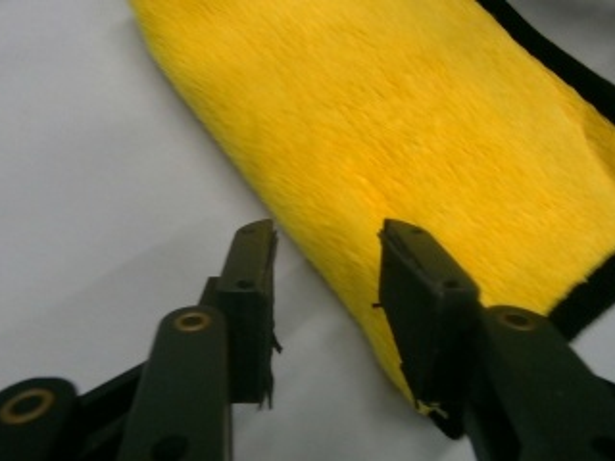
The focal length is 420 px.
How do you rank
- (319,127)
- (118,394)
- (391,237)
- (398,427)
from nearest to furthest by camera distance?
(118,394), (391,237), (398,427), (319,127)

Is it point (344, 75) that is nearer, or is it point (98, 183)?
point (98, 183)

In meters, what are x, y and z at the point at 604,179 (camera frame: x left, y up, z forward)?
(-0.119, 0.021, 0.173)

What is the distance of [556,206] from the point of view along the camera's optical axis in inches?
6.24

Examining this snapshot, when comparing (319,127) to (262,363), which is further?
(319,127)

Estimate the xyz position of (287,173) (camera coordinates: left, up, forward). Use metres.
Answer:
(0.006, 0.017, 0.122)

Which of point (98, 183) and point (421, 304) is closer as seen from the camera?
point (421, 304)

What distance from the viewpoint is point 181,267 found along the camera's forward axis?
0.123 metres

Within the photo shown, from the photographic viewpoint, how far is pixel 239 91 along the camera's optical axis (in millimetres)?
139

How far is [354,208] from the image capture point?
0.120 metres

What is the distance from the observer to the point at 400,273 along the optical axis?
0.087m

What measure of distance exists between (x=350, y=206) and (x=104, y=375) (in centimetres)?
8.1

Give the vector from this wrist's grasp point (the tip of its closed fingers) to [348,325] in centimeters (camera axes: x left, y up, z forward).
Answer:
(-0.7, -1.9, 0.1)

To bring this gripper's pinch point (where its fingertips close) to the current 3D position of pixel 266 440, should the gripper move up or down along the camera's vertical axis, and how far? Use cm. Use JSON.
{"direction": "down", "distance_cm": 4.8}

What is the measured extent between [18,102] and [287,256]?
110 mm

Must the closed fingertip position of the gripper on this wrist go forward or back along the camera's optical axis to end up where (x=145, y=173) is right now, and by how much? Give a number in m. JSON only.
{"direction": "forward", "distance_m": 0.022}

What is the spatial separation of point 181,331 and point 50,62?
0.138 m

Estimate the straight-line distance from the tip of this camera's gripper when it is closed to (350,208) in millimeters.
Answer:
17

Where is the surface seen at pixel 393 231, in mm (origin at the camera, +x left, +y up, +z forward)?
(-19, 0, 97)

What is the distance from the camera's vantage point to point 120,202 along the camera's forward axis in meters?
0.129

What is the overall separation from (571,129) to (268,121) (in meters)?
0.133

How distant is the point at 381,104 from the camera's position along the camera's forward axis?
0.157m

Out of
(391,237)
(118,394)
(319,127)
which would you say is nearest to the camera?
(118,394)

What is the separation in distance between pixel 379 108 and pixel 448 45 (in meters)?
0.055

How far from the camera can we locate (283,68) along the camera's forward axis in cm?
15.0

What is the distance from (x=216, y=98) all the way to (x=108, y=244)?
0.193ft

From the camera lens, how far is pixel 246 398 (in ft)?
0.249
